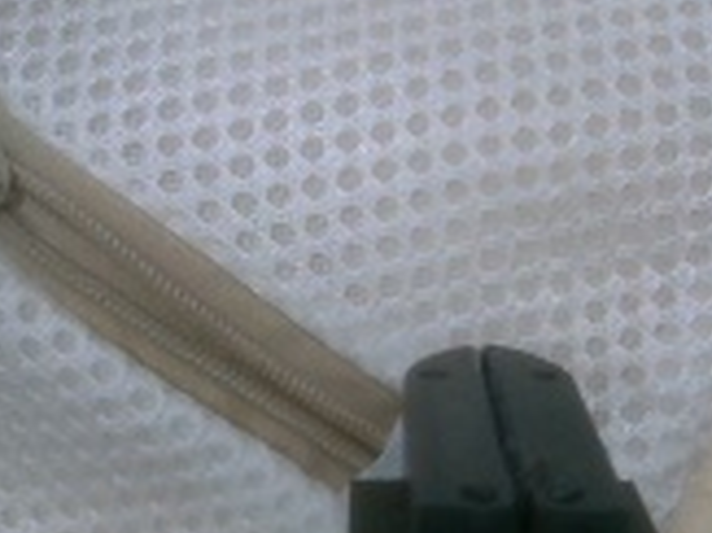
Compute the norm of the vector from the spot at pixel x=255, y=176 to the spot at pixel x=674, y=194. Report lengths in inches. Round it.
2 inches
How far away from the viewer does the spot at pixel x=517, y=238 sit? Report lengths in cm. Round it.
11 centimeters
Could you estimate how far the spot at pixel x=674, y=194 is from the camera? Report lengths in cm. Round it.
11 centimeters
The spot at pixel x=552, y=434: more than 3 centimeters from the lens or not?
yes
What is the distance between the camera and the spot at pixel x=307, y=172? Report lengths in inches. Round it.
5 inches
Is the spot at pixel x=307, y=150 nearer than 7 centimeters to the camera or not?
no
